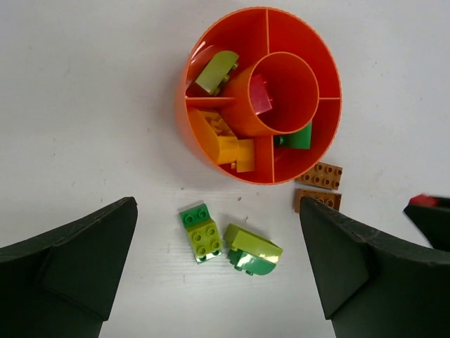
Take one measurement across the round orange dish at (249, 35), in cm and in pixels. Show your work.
True size ≈ 14.9 cm
Edges: (223, 172), (300, 19)
Apparent size = √((300 - 223)² + (172 - 19)²) = 171 px
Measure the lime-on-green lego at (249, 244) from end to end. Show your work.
True size ≈ 6.9 cm
Edges: (225, 233), (278, 258)
Apparent size = √((278 - 225)² + (258 - 233)²) = 59 px
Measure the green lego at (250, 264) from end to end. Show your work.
True size ≈ 5.1 cm
Edges: (228, 255), (269, 272)
Apparent size = √((269 - 228)² + (272 - 255)²) = 44 px
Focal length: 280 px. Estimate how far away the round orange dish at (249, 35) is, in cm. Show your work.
Distance = focal length × true size / apparent size = 280 × 14.9 / 171 = 24.4 cm
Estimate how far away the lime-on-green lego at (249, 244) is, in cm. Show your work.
Distance = focal length × true size / apparent size = 280 × 6.9 / 59 = 32.7 cm
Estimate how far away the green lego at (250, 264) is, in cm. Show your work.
Distance = focal length × true size / apparent size = 280 × 5.1 / 44 = 32.5 cm
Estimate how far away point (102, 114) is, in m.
0.279
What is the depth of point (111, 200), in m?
0.289
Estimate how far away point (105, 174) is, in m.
0.285
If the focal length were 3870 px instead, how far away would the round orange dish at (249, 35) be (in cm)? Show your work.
Distance = focal length × true size / apparent size = 3870 × 14.9 / 171 = 337.2 cm
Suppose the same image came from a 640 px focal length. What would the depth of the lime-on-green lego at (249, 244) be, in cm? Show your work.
Distance = focal length × true size / apparent size = 640 × 6.9 / 59 = 74.8 cm
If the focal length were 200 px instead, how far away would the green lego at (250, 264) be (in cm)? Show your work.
Distance = focal length × true size / apparent size = 200 × 5.1 / 44 = 23.2 cm
